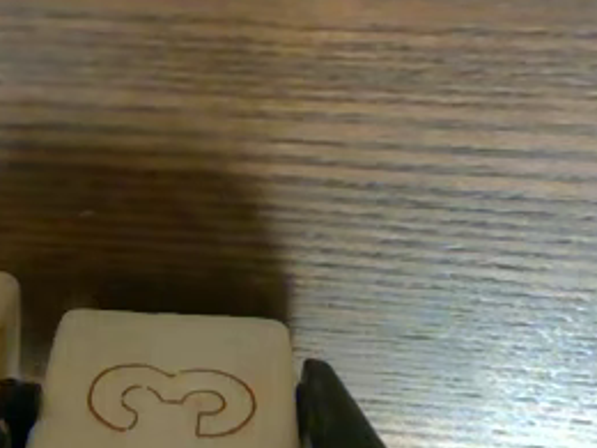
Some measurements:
Next, the distance between the yellow-faced cube at pixel x=168, y=407 and the spot at x=591, y=419. Answer: 6.1 centimeters
Identify the one closer to the camera: the spot at x=522, y=416 or the spot at x=249, y=40. Answer: The spot at x=249, y=40
For this image, determine the depth of the spot at x=256, y=33. Answer: 8.9 centimeters
